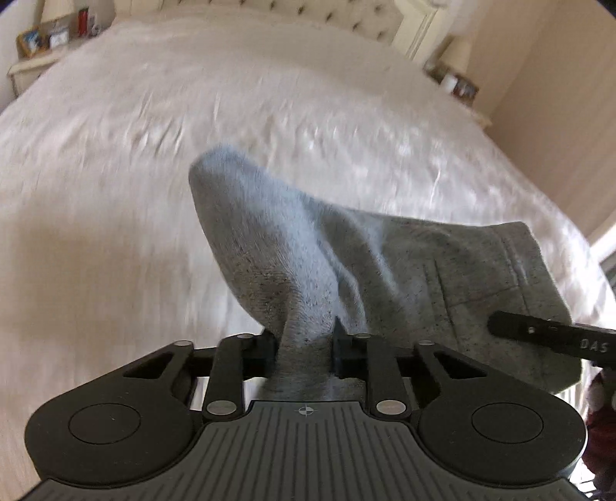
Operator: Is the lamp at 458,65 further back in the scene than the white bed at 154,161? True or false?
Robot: true
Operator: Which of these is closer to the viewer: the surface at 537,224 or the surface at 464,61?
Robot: the surface at 537,224
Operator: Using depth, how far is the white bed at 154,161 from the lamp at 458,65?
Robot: approx. 170.1 cm
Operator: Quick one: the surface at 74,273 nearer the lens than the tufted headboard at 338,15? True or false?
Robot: true
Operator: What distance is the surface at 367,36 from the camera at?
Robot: approx. 118.4 cm
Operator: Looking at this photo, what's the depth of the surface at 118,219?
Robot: approx. 30.6 cm
